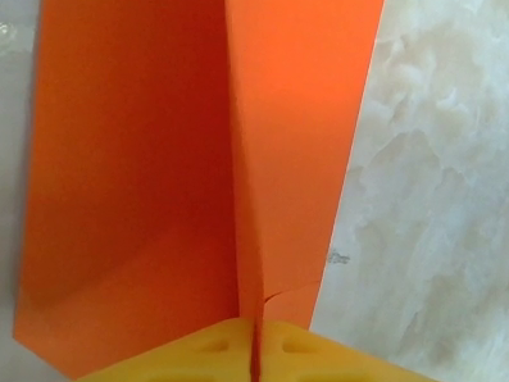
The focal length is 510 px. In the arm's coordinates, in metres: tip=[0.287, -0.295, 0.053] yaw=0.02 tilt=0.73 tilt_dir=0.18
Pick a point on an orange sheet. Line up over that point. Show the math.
Orange sheet: at (186, 180)
Spot straight below the gripper: (155, 265)
Error right in the picture: about 0.009 m
Error up in the picture: about 0.020 m
Picture right, in the arm's axes = (cos(yaw), sin(yaw)) = (cos(0.02), sin(0.02)) = (1.000, 0.020)
Picture up, in the arm's axes = (-sin(yaw), cos(yaw)) = (-0.020, 1.000)
Move = error right * picture right + error up * picture up = 0.009 * (1.000, 0.020) + 0.020 * (-0.020, 1.000) = (0.009, 0.020) m
Target = tip + move = (0.287, -0.295) + (0.009, 0.020) = (0.296, -0.275) m
Length of the move = sqrt(0.009^2 + 0.020^2) = 0.022 m
Lined up before moving (within 0.02 m)? 0.022 >= 0.02, so no
